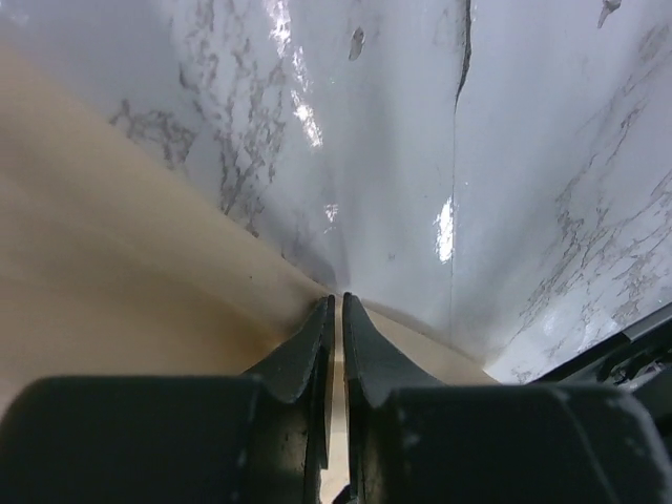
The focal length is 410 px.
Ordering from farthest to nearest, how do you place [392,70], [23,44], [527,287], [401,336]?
[527,287] → [401,336] → [392,70] → [23,44]

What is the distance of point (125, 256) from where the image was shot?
4.19 inches

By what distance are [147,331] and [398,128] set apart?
9.7cm

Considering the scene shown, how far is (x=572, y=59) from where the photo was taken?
0.13 metres

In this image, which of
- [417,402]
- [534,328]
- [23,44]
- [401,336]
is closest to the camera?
[417,402]

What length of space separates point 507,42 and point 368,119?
0.151 ft

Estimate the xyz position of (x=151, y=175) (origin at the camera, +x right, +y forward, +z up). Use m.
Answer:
(-0.045, 0.097, 0.019)

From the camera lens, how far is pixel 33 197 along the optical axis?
88mm

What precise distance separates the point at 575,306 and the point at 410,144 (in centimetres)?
21.4

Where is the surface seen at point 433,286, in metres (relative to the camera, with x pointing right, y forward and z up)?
(0.041, 0.184, -0.014)

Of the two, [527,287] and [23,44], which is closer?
[23,44]

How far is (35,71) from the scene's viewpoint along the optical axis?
0.251ft

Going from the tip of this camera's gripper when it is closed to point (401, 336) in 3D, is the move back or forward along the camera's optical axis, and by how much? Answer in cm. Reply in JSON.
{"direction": "forward", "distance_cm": 4.8}

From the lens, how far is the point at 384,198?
13.6 centimetres

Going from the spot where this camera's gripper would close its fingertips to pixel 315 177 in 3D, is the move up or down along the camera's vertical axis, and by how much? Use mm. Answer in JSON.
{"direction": "up", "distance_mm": 41}

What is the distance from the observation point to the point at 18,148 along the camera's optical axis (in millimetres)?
82

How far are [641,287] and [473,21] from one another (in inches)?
11.47

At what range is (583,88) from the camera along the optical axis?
0.14 metres

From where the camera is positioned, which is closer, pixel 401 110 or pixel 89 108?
pixel 89 108

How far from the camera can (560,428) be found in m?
0.03

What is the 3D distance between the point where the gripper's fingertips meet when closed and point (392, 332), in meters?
0.05

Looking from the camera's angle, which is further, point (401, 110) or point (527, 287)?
point (527, 287)

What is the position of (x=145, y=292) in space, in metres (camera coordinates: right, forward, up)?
(-0.056, 0.116, -0.011)

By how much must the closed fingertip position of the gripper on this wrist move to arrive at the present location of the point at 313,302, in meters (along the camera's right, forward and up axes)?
(-0.009, 0.000, 0.001)

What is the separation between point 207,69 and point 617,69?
0.14 m

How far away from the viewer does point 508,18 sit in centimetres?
11.1

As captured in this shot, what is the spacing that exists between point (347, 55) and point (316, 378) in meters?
0.08
